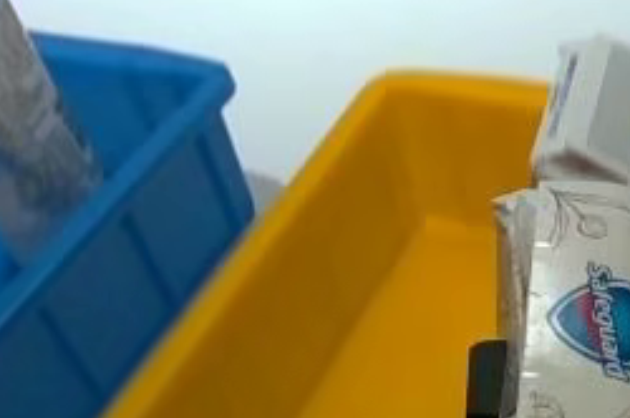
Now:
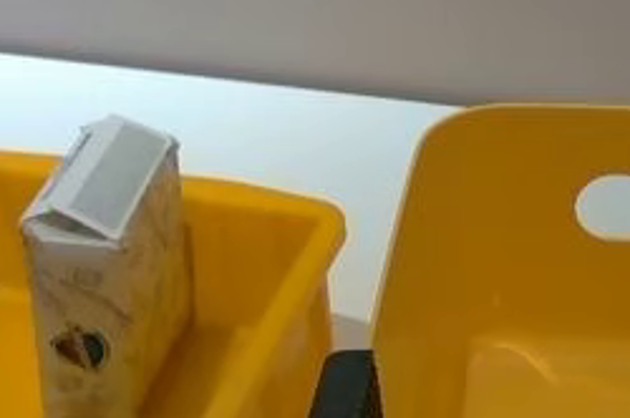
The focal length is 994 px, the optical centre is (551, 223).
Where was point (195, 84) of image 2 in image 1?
out of view
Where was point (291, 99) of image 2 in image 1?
out of view
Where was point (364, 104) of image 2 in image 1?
out of view
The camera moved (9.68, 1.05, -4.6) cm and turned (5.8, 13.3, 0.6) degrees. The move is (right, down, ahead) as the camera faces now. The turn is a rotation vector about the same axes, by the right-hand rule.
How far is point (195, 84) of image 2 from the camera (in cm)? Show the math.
Same point in image 1: out of view, so can't triangulate
Depth ≈ 54.4 cm
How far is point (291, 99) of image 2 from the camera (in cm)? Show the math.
Same point in image 1: out of view, so can't triangulate
Depth ≈ 53.8 cm
